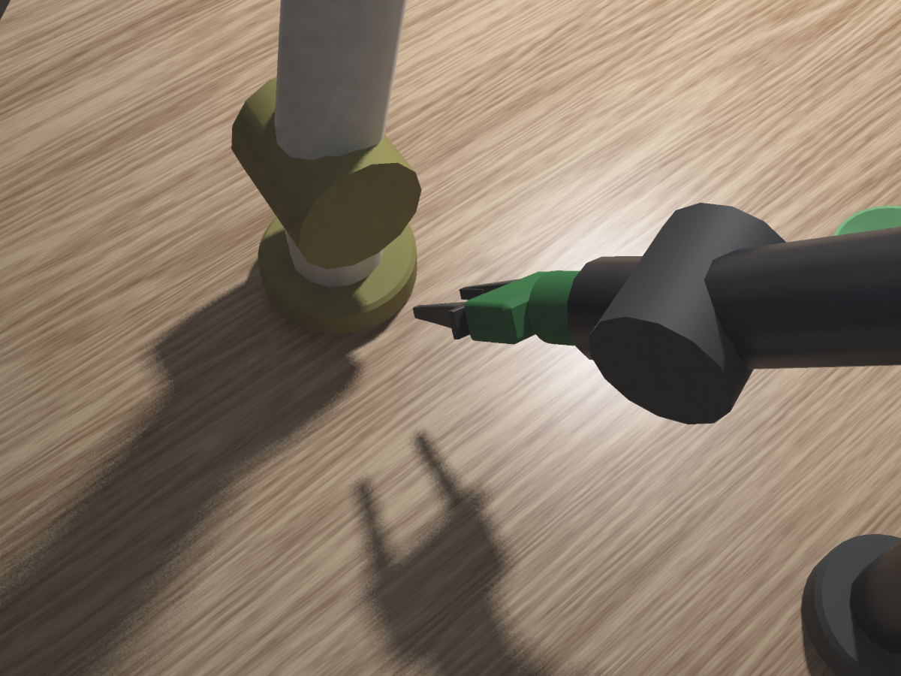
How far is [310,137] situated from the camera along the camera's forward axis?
26.82 inches

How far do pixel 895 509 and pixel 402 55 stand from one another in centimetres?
67.3

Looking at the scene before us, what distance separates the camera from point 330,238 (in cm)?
72.9

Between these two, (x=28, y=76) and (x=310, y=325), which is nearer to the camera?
(x=310, y=325)

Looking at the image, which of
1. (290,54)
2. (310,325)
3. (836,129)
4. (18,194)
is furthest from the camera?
(836,129)

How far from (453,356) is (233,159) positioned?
32.1 centimetres

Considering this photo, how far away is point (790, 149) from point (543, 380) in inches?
15.23

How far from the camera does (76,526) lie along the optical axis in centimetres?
74.2

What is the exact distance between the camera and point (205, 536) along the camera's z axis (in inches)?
29.10

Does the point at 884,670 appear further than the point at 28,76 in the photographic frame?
No

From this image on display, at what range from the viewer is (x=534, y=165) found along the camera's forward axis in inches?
37.41

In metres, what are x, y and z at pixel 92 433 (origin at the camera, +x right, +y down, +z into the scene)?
(-0.301, 0.080, 0.785)

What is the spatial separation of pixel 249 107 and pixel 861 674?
618 millimetres

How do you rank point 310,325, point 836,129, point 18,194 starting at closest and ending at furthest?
1. point 310,325
2. point 18,194
3. point 836,129

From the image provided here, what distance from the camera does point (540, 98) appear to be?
1001mm

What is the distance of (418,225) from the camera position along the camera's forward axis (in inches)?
35.72

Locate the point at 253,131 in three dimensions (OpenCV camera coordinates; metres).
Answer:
(-0.154, -0.162, 0.731)

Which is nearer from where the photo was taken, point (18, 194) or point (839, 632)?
point (839, 632)

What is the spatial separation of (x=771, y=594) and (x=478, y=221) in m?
0.427

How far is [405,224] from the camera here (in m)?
0.770

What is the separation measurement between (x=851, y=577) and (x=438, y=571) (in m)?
0.309

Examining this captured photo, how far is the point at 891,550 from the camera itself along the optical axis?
63.1 cm

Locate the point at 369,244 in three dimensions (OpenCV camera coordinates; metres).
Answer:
(-0.066, -0.076, 0.764)
